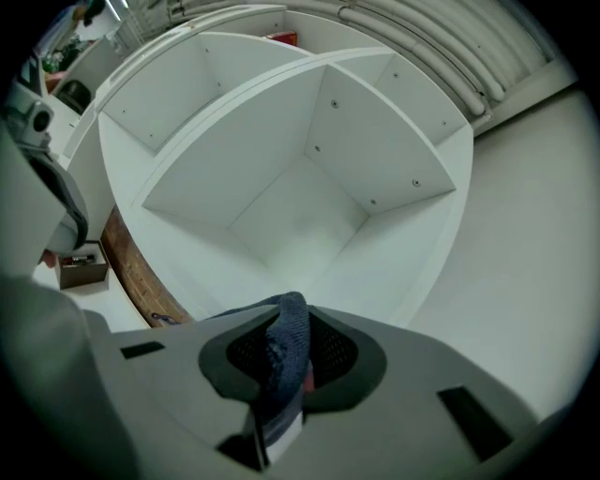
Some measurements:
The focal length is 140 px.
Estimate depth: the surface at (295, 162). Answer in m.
Somewhere near 0.356 m.
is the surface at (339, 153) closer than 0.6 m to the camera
Yes
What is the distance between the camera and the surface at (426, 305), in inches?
I'd estimate 13.6 in.
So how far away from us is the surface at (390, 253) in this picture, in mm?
About 194 mm.
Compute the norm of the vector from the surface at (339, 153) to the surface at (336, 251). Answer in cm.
Looks like 23.4 cm.
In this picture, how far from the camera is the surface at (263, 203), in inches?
About 13.7 in.
